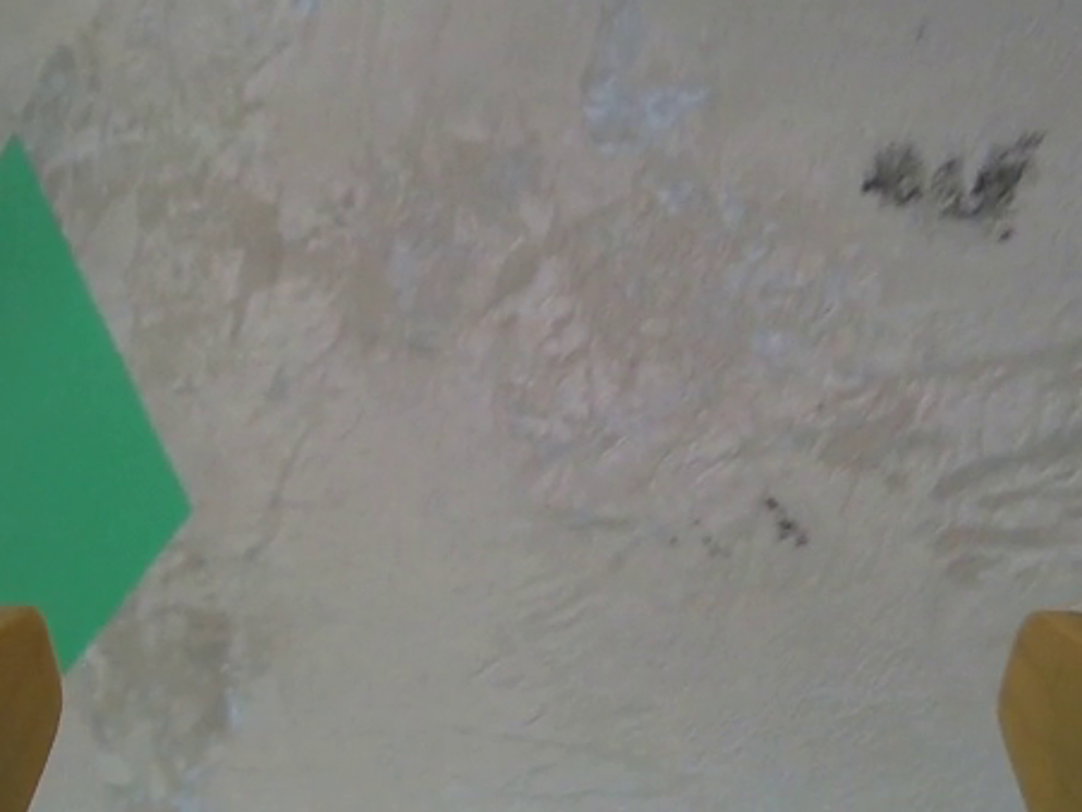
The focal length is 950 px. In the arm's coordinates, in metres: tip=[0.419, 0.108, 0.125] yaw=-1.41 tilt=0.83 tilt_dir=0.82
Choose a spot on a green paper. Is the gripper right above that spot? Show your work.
Green paper: pixel (17, 480)
Spot straight below the gripper: (847, 559)
Offset right in the image ~ -0.316 m
Offset up in the image ~ 0.013 m
Image right, in the arm's axes = (cos(yaw), sin(yaw)) = (cos(-1.41), sin(-1.41)) = (0.160, -0.987)
Image up, in the arm's axes = (-sin(yaw), cos(yaw)) = (0.987, 0.160)
Move = offset right * image right + offset up * image up = -0.316 * (0.160, -0.987) + 0.013 * (0.987, 0.160) = (-0.038, 0.314) m
New position = tip + move = (0.419, 0.108) + (-0.038, 0.314) = (0.381, 0.422) m
Distance to move = sqrt((-0.038)**2 + 0.314**2) = 0.316 m
Lined up (within 0.02 m)? 0.316 >= 0.02, so no
